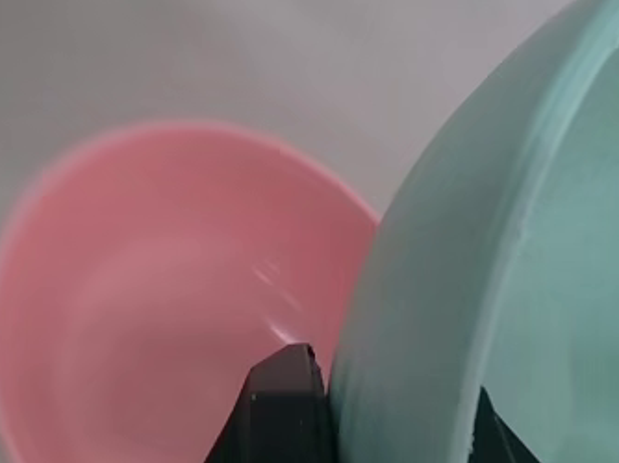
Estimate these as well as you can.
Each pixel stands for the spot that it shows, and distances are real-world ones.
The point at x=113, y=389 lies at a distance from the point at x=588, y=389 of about 5.4 in.
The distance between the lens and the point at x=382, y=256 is 3.0 in.
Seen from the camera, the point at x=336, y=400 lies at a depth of 3.0 in.
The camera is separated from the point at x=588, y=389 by 5.3 in.
